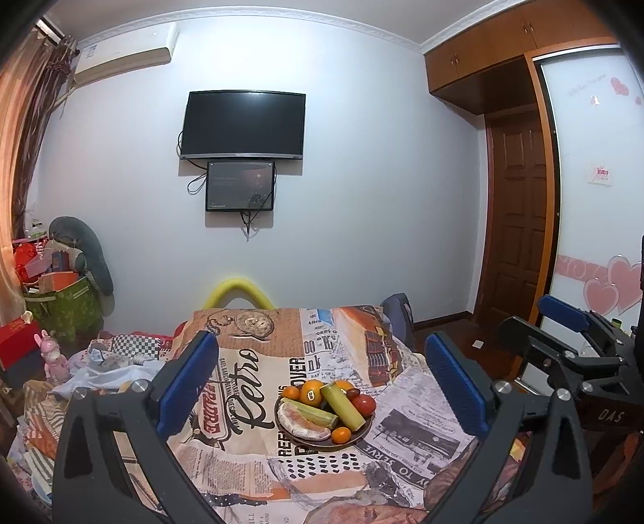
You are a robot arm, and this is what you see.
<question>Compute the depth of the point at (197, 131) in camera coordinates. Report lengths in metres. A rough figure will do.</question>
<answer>Somewhere near 1.16 metres.</answer>
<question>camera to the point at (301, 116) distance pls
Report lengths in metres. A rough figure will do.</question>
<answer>1.33 metres from the camera.</answer>
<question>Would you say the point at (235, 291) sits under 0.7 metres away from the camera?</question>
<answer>No</answer>
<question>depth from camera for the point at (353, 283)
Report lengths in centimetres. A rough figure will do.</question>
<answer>Close to 172 centimetres.</answer>
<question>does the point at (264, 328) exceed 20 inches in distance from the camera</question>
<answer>Yes</answer>
